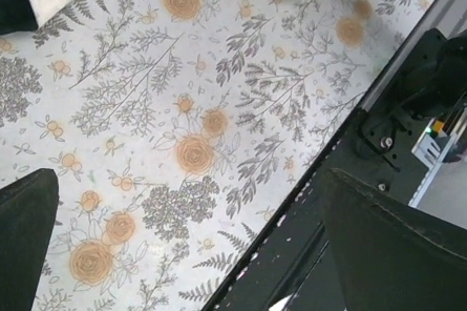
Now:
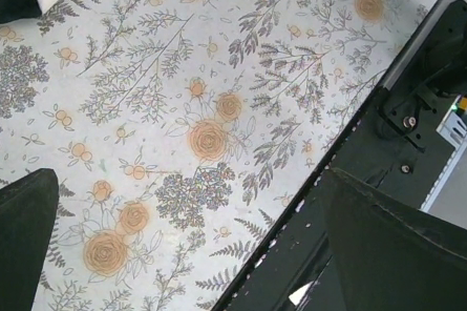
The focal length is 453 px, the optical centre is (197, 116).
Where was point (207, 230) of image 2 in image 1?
[191, 242]
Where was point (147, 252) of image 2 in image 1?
[132, 262]
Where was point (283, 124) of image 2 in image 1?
[267, 141]
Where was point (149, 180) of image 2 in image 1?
[136, 191]
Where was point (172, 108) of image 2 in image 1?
[160, 123]
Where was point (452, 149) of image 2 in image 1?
[426, 170]
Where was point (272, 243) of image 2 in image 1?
[254, 256]
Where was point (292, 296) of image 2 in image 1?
[272, 309]
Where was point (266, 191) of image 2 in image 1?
[248, 205]
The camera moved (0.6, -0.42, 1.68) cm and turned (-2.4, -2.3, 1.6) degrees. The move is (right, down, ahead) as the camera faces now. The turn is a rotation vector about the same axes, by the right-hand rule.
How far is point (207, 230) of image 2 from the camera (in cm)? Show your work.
In image 1: (191, 242)
Lens distortion: small
With the camera's turn undone = (191, 242) rotated by (2.4, 2.3, -1.6) degrees = (212, 222)
Disparity in y = 222 − 230 = -8 px, too small to triangulate
Depth ≈ 44.6 cm
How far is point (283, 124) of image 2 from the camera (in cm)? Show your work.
In image 1: (267, 141)
Lens distortion: small
With the camera's turn undone = (267, 141) rotated by (2.4, 2.3, -1.6) degrees = (286, 120)
Disparity in y = 120 − 124 = -4 px, too small to triangulate
Depth ≈ 48.5 cm
